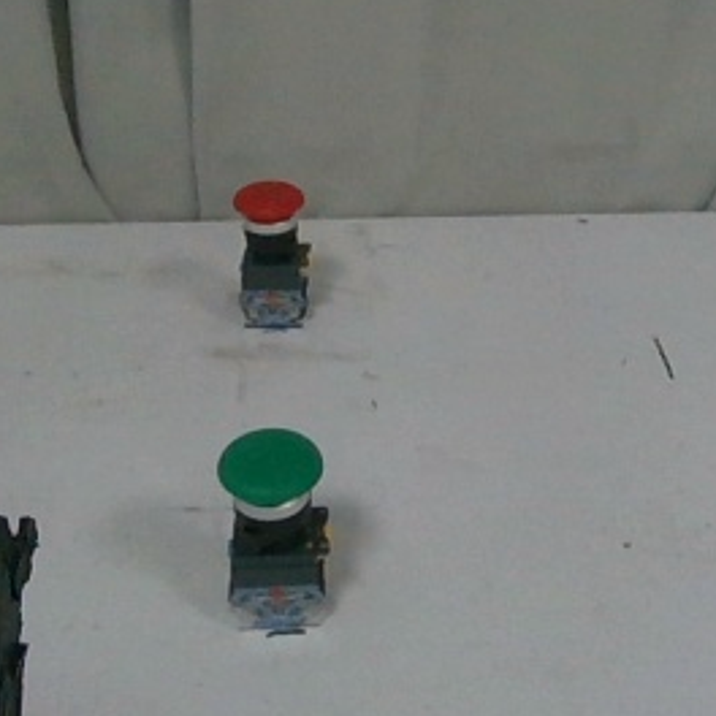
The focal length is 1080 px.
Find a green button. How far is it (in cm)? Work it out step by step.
Pixel: (269, 467)
Edge pixels: (225, 490), (312, 446)
Span in the image = sqrt((312 - 225)**2 + (490 - 446)**2) = 97 px
True span ~ 3.6 cm
Depth = focal length * true span / span in the image = 1080 * 3.6 / 97 = 40.1 cm
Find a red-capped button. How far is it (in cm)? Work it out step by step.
Pixel: (269, 199)
Edge pixels: (234, 203), (302, 203)
Span in the image = 302 - 234 = 68 px
True span ~ 3.6 cm
Depth = focal length * true span / span in the image = 1080 * 3.6 / 68 = 57.2 cm
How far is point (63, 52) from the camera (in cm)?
64.3
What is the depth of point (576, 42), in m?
0.635
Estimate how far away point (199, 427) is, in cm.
53.4
